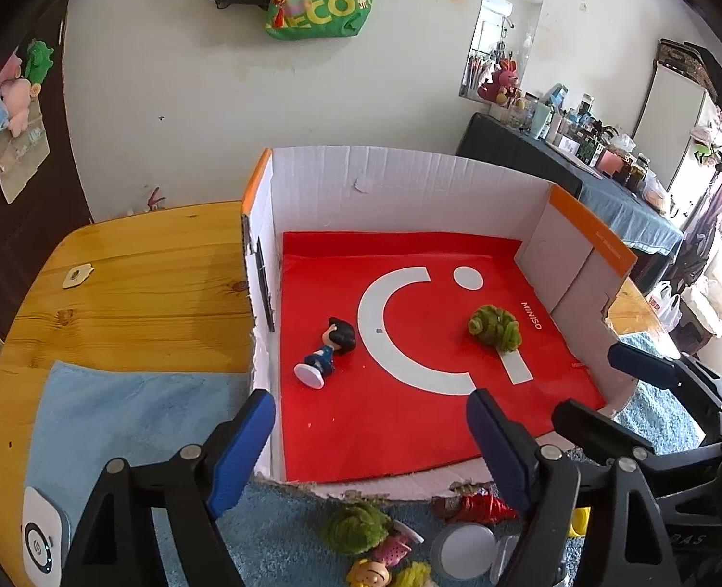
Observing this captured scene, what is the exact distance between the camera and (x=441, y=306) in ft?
0.830

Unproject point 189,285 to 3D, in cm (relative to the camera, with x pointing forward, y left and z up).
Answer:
(24.9, 16.4, 1.0)

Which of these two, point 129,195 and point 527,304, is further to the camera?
point 129,195

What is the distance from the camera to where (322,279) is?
258mm

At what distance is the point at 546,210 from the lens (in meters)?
0.265

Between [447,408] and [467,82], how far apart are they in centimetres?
132.5

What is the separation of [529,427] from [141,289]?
36.3 centimetres

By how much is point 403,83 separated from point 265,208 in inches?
44.37

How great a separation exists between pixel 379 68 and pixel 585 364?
1177 millimetres

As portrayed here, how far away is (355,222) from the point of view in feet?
0.864

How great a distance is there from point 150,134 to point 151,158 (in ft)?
0.356

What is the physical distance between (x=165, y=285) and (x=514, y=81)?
54.64 inches

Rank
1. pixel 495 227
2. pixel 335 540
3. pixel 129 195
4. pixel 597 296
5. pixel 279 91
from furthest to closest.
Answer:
pixel 129 195 → pixel 279 91 → pixel 495 227 → pixel 597 296 → pixel 335 540

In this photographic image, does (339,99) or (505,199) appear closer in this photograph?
(505,199)

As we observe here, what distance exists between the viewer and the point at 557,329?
0.801ft

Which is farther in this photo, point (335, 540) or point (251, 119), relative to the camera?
point (251, 119)

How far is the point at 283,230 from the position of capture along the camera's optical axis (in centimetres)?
25.3

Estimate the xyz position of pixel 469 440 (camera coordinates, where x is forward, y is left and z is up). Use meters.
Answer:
(0.164, -0.070, -0.094)

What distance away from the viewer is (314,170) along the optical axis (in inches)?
8.77

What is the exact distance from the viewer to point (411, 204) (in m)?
0.261

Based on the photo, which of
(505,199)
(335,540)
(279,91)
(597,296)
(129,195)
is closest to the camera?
(335,540)

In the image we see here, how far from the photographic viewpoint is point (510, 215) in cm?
27.6

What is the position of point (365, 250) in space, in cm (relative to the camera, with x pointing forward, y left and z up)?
(28.1, -0.4, 4.1)
